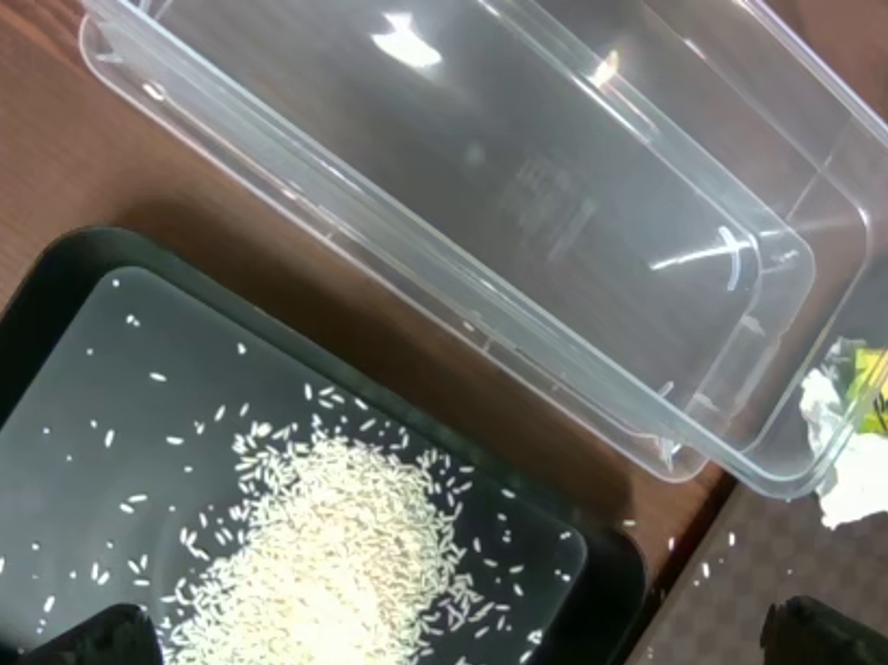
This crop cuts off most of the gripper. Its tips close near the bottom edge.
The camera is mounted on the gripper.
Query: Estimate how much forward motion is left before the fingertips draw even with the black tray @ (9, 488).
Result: Still 15.8 cm.
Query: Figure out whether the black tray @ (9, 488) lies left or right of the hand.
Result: Left.
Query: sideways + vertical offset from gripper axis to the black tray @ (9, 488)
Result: It's 17.5 cm to the left and 8.3 cm down.
